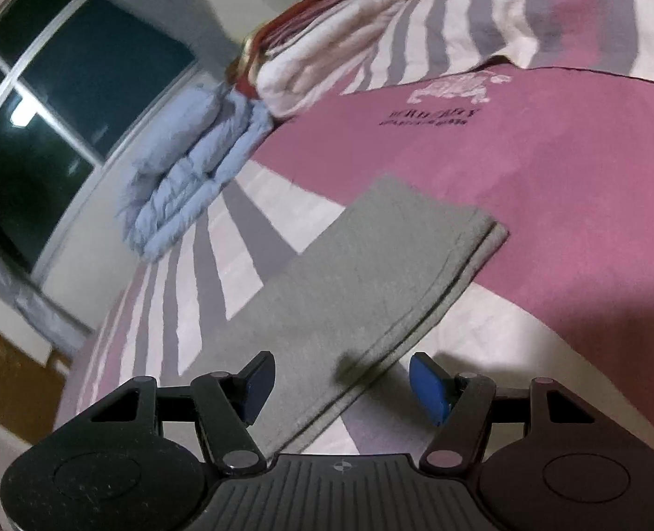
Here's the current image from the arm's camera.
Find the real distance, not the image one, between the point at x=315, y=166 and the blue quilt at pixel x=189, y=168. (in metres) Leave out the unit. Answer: 0.519
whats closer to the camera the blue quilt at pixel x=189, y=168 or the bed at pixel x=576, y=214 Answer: bed
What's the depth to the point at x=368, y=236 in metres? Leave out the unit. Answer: 0.293
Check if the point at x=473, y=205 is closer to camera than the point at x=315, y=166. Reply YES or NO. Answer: YES
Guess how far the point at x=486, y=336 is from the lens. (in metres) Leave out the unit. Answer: 0.169
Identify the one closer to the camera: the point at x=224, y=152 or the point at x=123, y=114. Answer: point at x=224, y=152
